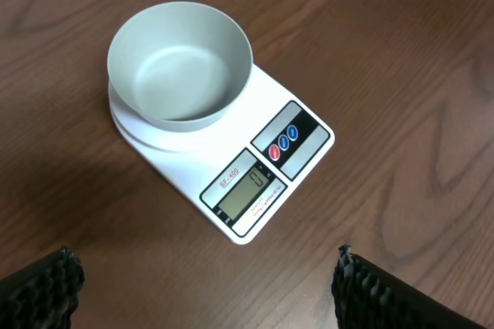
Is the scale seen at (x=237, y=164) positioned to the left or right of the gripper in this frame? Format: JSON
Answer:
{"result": "right"}
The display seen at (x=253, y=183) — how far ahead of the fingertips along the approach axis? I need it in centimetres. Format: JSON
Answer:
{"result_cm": 17.4}
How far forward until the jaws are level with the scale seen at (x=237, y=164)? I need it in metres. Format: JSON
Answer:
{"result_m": 0.183}
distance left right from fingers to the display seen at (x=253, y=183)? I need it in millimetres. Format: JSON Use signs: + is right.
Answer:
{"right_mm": 42}
